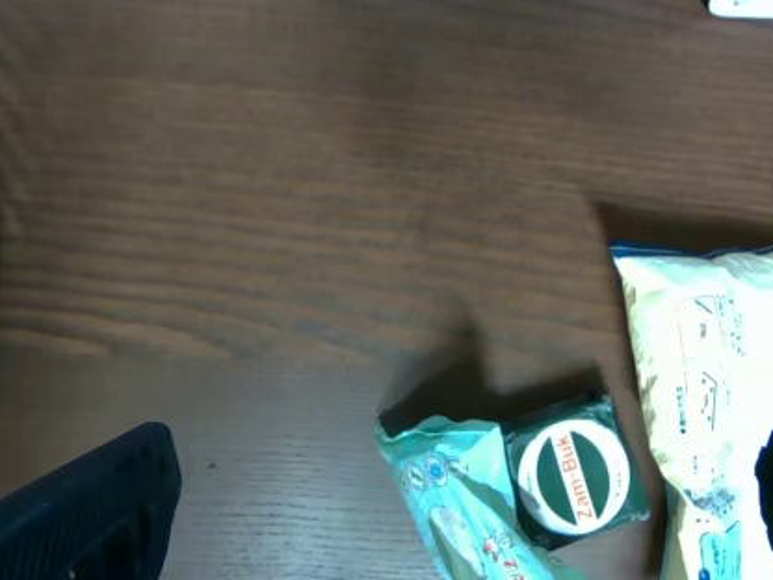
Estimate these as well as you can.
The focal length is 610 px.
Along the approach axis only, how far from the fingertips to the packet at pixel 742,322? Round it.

about 16 cm

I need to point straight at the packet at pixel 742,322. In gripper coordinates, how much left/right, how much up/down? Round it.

right: 13 cm / down: 8 cm

